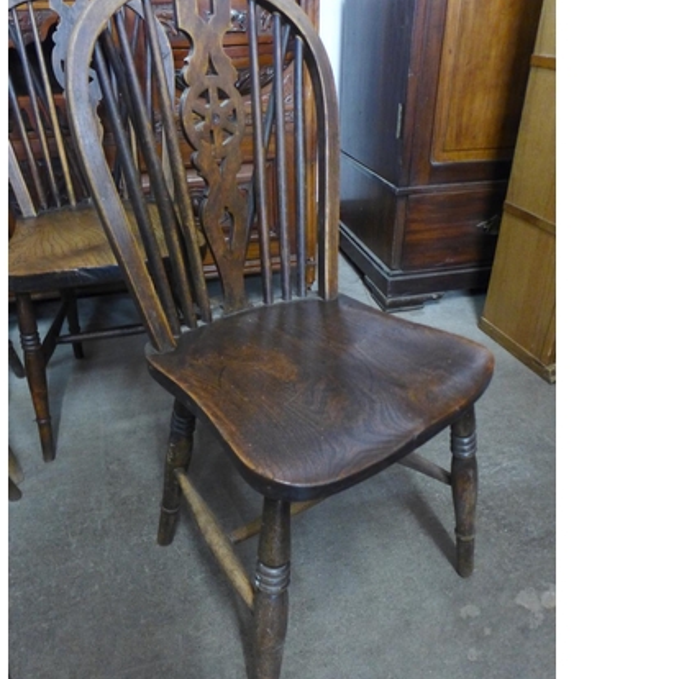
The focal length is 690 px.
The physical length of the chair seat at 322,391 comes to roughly 44.1 cm.
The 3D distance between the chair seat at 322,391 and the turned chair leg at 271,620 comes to 30.3 cm.
